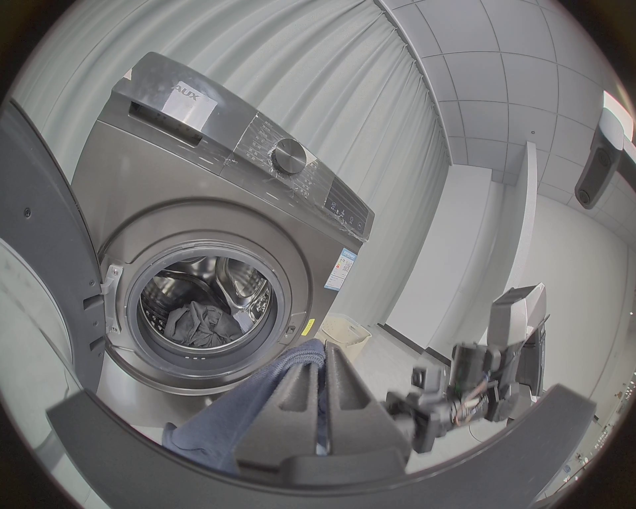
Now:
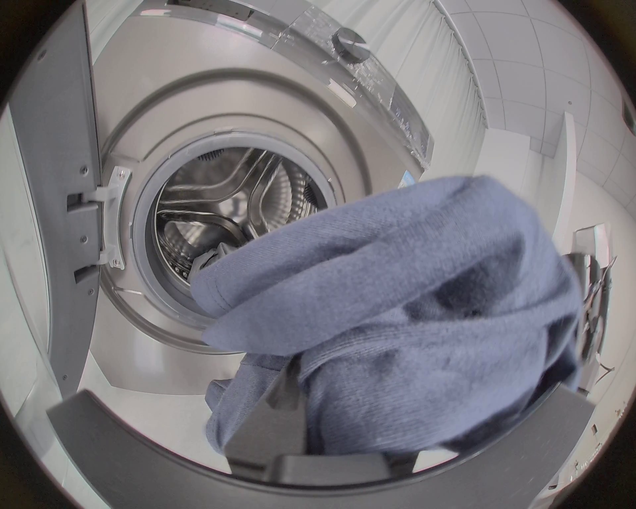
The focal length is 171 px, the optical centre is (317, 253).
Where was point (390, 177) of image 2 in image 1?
[326, 258]
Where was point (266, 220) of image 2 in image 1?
[231, 274]
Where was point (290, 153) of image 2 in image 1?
[240, 257]
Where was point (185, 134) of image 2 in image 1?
[161, 246]
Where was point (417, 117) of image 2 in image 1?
[355, 201]
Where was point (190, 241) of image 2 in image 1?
[164, 290]
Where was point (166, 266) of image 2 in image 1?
[149, 327]
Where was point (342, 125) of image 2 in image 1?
[281, 228]
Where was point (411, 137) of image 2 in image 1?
[346, 222]
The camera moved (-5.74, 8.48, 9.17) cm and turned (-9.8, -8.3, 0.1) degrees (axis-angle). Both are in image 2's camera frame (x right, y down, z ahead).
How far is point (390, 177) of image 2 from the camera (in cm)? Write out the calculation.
Match in image 1: (326, 258)
Lens distortion: too large to triangulate
Estimated depth ≈ 29.1 cm
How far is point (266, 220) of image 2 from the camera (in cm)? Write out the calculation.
Match in image 1: (231, 274)
Lens distortion: too large to triangulate
Estimated depth ≈ 53.0 cm
